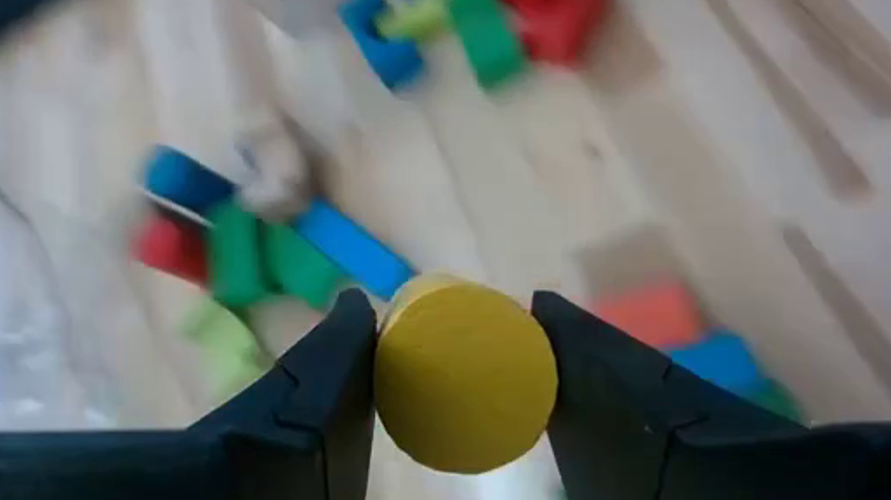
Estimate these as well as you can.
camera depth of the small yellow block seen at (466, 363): 85 millimetres.
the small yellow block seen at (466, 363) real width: 28 millimetres.
